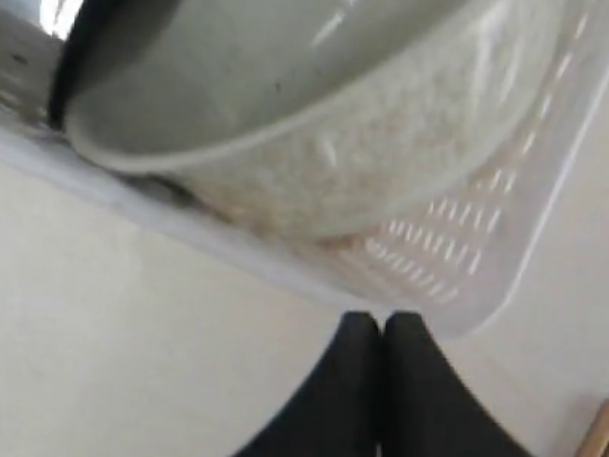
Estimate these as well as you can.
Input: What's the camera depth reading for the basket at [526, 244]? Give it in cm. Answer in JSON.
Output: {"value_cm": 24.4}
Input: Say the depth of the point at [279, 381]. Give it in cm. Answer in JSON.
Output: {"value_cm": 23.3}
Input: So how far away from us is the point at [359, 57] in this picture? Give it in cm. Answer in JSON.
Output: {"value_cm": 21.6}
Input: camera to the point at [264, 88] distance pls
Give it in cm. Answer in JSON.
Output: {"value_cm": 21.6}
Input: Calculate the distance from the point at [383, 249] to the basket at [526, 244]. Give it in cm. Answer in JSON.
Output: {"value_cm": 5.0}
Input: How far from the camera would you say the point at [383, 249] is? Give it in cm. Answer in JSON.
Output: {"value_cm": 23.4}
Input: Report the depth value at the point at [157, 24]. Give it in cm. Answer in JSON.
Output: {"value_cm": 19.8}
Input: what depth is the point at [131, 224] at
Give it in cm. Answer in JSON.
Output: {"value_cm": 21.8}
